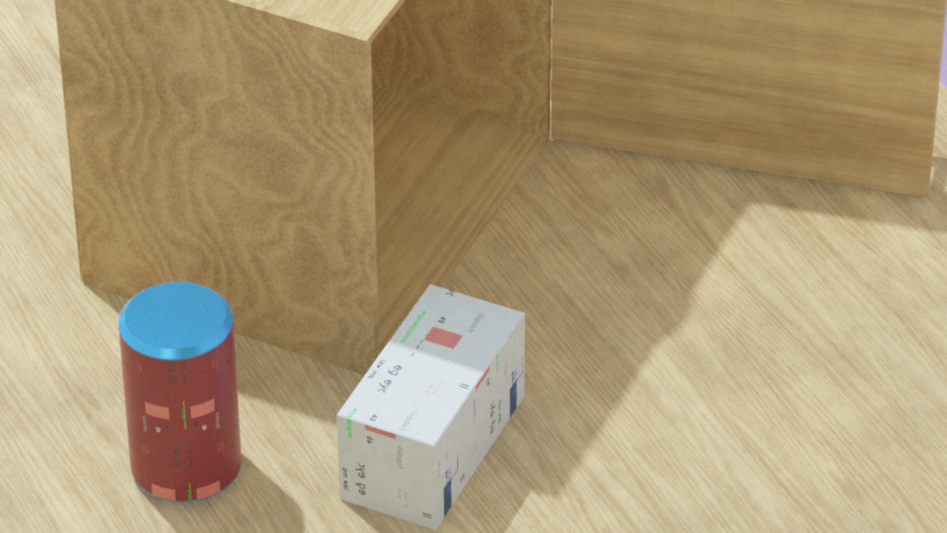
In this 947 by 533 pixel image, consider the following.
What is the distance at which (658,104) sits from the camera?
2486 mm

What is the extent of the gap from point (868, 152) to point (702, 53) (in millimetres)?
125

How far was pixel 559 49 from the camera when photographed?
8.126ft

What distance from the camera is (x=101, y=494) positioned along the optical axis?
7.490ft

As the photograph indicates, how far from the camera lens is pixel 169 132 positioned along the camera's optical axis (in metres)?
2.305

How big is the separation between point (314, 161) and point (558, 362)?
0.215 meters

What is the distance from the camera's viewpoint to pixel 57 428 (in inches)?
91.56

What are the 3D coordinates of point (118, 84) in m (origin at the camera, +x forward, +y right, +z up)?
(2.298, -0.211, 0.109)

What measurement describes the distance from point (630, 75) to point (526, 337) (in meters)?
0.202

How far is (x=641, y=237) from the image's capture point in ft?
8.059

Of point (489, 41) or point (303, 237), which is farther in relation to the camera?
point (489, 41)

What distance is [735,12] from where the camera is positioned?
2.423 meters

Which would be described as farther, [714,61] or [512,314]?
[714,61]

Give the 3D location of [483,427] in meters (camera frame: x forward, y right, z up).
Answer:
(2.287, 0.006, -0.095)

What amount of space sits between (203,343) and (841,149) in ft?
1.604

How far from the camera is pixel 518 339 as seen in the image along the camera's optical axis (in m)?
2.302

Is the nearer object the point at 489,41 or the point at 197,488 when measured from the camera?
the point at 197,488
